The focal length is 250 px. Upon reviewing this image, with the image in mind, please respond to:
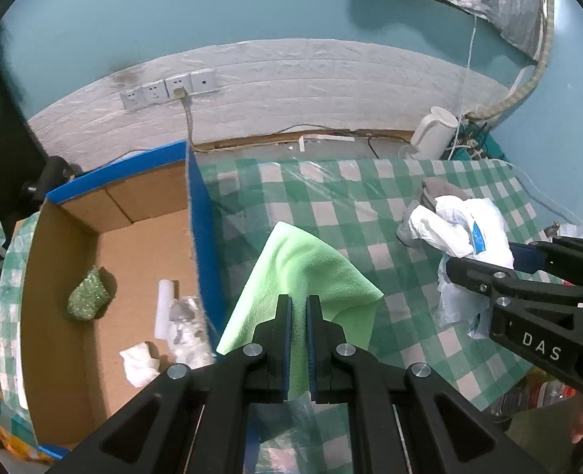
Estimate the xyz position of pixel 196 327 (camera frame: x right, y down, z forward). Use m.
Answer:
(-0.087, 0.083, 0.203)

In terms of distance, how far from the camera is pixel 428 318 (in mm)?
266

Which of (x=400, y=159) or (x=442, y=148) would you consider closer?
(x=400, y=159)

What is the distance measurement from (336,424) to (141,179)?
1.122ft

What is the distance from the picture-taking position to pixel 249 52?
57.7cm

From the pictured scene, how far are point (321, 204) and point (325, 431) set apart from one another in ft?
0.892

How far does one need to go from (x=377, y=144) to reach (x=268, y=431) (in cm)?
102.5

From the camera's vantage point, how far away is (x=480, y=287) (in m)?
0.108

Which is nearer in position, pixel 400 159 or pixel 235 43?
pixel 400 159

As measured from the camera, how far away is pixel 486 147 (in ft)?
2.831

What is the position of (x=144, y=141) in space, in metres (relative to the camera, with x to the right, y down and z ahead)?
(-0.568, -0.368, 0.776)

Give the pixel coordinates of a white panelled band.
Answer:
(316, 77)

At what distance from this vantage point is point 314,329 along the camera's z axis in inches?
3.57

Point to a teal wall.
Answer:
(177, 21)

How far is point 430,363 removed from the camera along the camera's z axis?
234 mm

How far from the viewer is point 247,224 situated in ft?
0.964

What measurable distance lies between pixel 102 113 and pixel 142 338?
0.840 metres

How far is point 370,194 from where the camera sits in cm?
33.9

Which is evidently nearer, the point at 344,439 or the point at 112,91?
the point at 344,439
